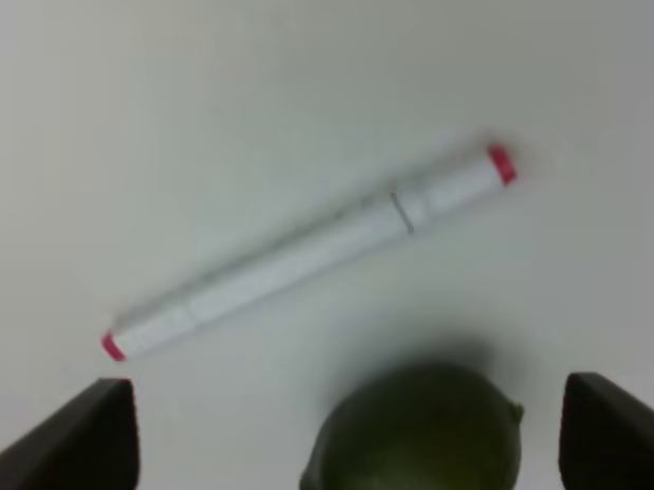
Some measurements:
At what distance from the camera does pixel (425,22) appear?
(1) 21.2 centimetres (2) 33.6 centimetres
1
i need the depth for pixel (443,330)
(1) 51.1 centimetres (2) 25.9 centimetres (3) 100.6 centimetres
2
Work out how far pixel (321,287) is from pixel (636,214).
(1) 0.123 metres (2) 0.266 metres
1
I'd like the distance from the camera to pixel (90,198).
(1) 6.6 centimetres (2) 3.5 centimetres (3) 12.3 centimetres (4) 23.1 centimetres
4
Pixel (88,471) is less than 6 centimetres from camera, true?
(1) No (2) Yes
1
